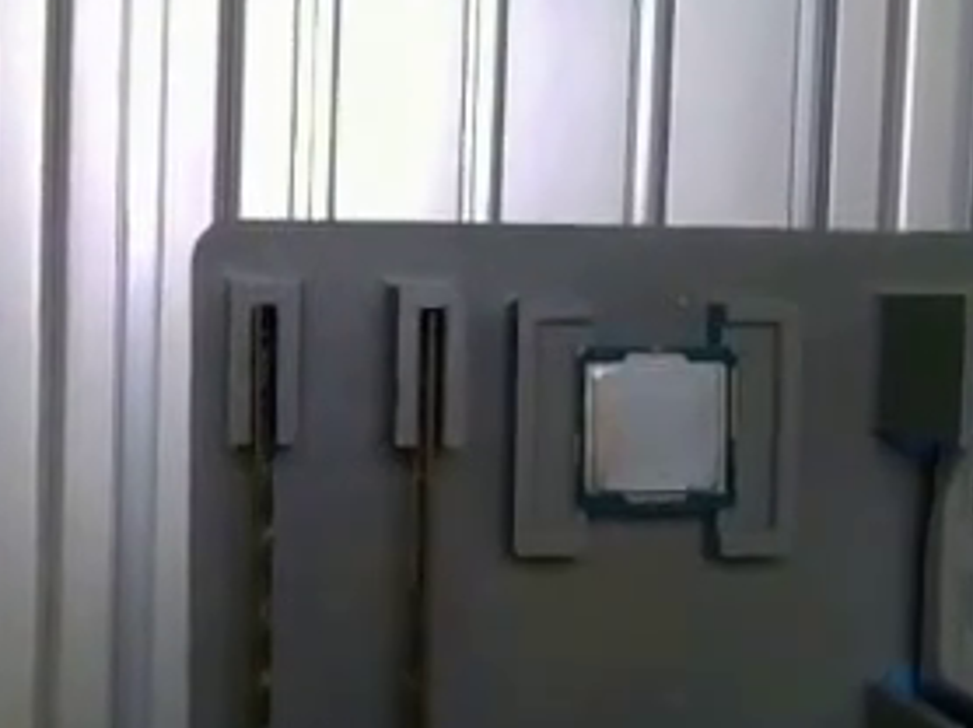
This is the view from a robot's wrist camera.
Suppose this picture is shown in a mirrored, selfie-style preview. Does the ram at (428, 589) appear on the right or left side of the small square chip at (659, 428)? right
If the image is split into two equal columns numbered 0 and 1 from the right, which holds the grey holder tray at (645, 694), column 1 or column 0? column 0
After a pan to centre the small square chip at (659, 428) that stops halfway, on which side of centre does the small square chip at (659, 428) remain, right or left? right
